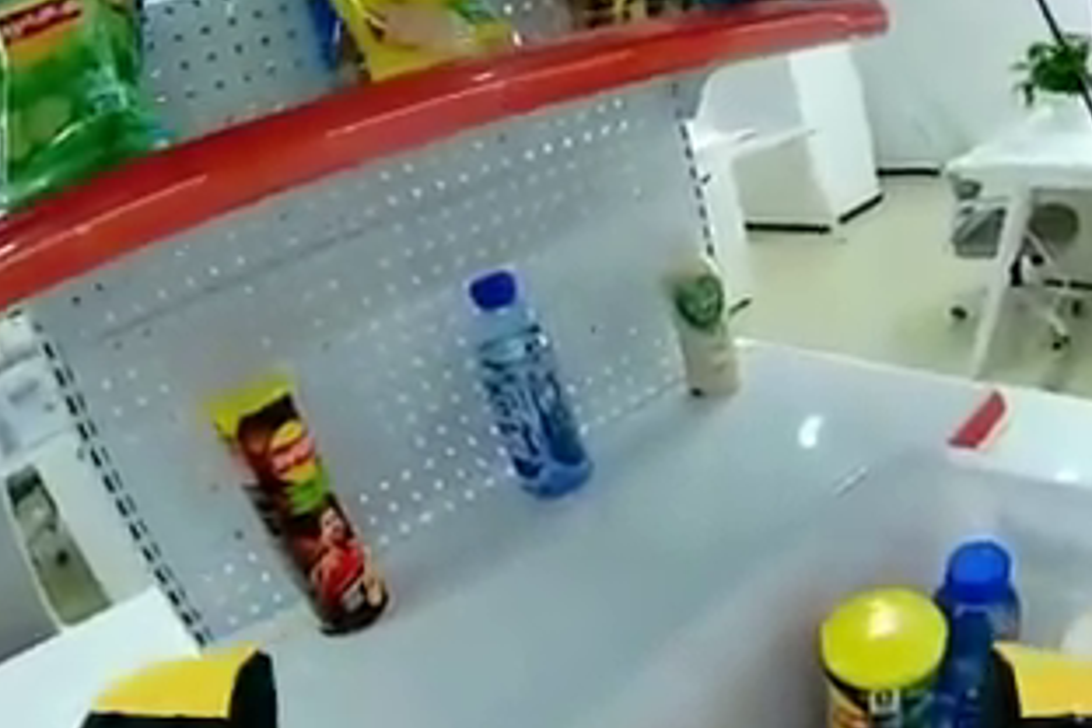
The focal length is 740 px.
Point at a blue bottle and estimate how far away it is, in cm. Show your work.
Position in the image: (537, 421)
Endpoints: (486, 274), (561, 496)
Size in the image = √((561 − 486)² + (496 − 274)²) = 234 px
Physical size ≈ 21.3 cm
Distance from the camera = focal length × physical size ÷ size in the image = 740 × 21.3 ÷ 234 = 67.4 cm
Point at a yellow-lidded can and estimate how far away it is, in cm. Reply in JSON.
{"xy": [887, 631], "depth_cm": 35.6}
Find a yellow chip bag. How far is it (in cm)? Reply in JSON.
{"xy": [404, 8], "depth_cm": 48.0}
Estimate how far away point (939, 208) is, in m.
4.346
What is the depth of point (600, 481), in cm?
67.8
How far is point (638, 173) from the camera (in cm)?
80.8
